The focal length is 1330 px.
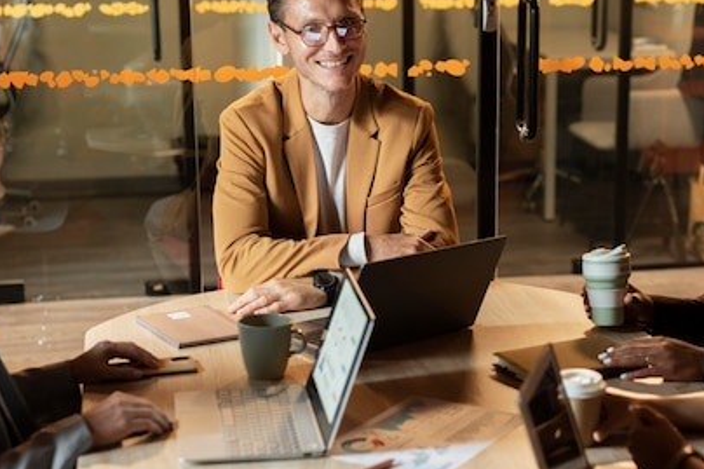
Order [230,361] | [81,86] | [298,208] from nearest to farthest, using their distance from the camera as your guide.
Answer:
[230,361] < [298,208] < [81,86]

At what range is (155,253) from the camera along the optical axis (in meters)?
5.06

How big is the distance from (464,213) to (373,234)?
232 cm

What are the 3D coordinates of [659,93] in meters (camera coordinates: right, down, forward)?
(1.24, -0.57, 5.36)

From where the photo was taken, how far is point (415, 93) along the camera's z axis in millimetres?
5059

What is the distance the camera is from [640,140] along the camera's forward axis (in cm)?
546

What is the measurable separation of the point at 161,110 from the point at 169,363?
270cm

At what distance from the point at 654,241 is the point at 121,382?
12.4 feet

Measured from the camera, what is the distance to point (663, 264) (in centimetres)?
551

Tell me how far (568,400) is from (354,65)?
140 cm

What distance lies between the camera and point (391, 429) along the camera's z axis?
190cm

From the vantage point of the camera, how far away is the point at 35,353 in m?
4.59

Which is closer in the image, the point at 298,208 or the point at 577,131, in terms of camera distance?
the point at 298,208

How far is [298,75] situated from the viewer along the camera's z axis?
3.03 m

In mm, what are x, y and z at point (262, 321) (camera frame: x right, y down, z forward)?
(-146, 142, 2168)

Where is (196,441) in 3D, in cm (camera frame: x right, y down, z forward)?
(-22, 29, 185)

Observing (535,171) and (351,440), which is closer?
(351,440)

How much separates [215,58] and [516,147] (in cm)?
135

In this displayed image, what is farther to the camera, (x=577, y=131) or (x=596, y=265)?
(x=577, y=131)

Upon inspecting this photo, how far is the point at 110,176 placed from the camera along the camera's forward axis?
16.4ft

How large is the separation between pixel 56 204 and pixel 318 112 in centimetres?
223

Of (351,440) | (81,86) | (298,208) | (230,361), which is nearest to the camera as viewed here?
(351,440)

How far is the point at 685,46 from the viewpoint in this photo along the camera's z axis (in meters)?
5.28
